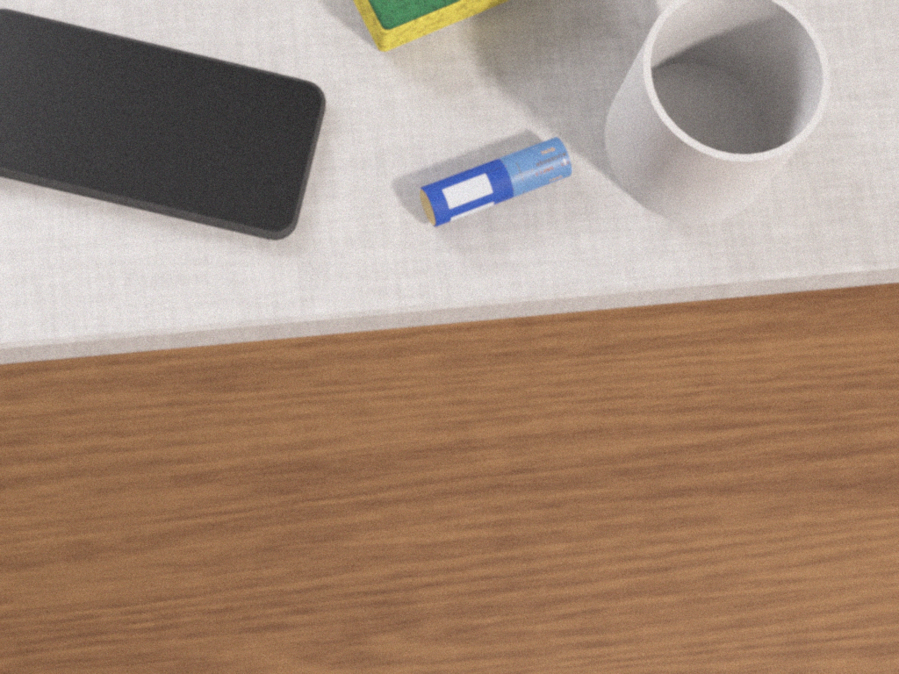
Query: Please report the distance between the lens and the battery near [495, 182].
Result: About 30.4 inches
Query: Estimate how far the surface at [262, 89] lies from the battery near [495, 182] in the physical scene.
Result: About 4.3 inches
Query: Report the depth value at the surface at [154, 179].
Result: About 30.1 inches
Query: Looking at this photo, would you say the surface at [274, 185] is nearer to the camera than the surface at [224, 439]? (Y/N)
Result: Y
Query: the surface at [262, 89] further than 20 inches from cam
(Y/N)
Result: Y
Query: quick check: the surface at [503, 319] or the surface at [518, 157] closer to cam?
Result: The surface at [518, 157]
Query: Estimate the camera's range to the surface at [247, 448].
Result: About 65.8 inches
